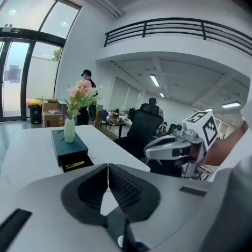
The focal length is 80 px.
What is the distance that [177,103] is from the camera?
478.7 cm

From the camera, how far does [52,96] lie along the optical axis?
6.058 ft

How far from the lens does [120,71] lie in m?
3.552

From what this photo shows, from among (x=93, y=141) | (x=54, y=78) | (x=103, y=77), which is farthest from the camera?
(x=103, y=77)

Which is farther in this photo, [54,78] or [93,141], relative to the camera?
[54,78]

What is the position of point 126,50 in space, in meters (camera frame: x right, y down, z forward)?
(0.102, -2.028, 1.739)

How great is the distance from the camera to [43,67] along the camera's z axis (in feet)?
4.164

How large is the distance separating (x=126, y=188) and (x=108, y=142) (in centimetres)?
56.1

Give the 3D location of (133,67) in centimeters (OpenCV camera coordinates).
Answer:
(43.5, -247.0, 300.8)

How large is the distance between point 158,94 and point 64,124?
5616 millimetres

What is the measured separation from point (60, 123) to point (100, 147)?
5.862 feet

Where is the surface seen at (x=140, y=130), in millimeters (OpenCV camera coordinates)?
(260, 76, 1467)

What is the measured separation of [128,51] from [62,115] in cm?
240.7

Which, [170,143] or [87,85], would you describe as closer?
[170,143]

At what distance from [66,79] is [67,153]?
2.738m

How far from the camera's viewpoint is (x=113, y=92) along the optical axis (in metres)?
3.850

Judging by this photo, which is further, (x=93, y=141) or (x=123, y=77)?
(x=123, y=77)

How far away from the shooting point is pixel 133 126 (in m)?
1.539

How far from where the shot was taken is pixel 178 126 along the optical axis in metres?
0.215

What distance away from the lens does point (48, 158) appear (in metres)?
0.260

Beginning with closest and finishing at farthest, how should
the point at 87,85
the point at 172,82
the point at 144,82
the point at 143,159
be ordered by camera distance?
the point at 87,85
the point at 143,159
the point at 172,82
the point at 144,82

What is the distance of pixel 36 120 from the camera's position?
4.676 ft

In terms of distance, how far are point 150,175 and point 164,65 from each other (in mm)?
3294
